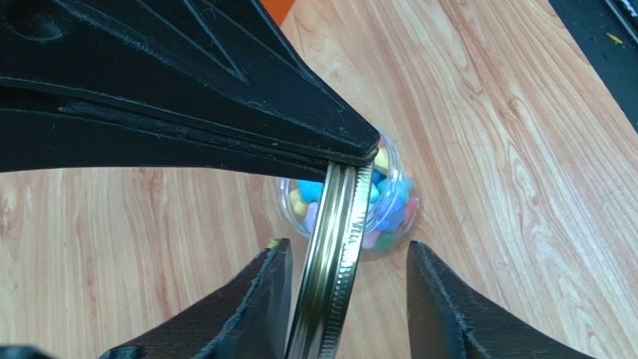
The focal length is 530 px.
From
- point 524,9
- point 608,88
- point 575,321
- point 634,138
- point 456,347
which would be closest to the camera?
point 456,347

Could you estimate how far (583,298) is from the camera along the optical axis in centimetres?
29.9

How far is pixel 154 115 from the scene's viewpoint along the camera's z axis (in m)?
0.116

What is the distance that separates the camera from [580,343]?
291 mm

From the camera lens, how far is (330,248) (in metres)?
0.129

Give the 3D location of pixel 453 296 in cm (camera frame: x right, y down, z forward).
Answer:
(2.7, 2.3, 10.2)

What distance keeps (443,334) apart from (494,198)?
277mm

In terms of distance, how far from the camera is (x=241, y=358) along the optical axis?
0.082 metres

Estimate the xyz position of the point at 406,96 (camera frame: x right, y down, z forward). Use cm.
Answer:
(6.8, -6.3, 40.8)

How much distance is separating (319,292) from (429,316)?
0.108 feet

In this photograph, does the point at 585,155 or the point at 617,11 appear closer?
the point at 585,155

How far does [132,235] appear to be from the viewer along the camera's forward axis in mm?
478

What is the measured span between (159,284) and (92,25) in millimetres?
375

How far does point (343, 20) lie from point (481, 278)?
0.257 m

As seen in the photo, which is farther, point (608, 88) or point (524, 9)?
point (524, 9)

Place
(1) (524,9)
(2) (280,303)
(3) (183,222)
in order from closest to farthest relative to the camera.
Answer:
1. (2) (280,303)
2. (1) (524,9)
3. (3) (183,222)

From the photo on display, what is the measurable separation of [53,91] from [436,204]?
29.2 centimetres

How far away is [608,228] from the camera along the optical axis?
0.308m

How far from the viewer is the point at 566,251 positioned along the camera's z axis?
1.028ft

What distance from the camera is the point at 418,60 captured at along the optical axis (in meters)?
0.416

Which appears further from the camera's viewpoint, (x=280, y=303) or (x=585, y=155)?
(x=585, y=155)

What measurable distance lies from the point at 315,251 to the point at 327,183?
0.017 m

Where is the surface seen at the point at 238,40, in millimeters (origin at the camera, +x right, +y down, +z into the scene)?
(-20, -35, 137)
